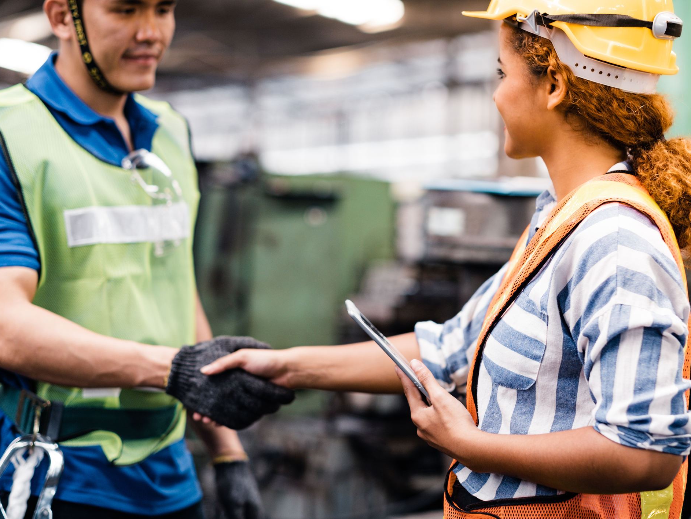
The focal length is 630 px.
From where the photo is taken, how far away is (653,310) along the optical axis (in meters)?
0.72

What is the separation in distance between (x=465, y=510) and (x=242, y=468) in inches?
31.1

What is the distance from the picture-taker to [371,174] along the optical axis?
1169 cm

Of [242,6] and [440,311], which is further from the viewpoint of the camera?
[242,6]

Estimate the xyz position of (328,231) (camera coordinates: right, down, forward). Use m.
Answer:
(-0.12, -0.21, 4.63)

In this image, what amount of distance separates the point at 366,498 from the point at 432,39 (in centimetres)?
690

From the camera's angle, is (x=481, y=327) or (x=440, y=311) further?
(x=440, y=311)

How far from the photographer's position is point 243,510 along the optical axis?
5.05ft

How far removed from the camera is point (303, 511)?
375 centimetres

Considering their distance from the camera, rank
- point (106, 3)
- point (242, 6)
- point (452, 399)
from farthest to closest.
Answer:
point (242, 6), point (106, 3), point (452, 399)

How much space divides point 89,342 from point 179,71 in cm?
1038

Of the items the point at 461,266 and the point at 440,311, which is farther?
the point at 440,311

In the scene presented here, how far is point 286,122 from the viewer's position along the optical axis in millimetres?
13253

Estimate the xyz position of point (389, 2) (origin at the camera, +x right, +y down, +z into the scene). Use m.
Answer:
(0.51, -3.00, 7.34)

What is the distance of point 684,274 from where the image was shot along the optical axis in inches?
32.1

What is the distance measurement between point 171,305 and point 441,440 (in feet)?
2.47

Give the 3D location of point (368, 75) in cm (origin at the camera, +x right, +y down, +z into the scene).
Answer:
(38, -310, 1056)

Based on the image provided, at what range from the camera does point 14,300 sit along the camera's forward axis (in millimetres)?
1109

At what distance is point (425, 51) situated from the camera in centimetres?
936

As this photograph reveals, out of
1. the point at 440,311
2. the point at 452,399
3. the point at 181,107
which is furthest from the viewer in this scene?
the point at 181,107

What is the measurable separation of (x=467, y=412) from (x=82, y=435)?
778mm

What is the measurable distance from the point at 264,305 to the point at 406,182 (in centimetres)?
228

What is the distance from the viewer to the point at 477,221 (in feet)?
10.0
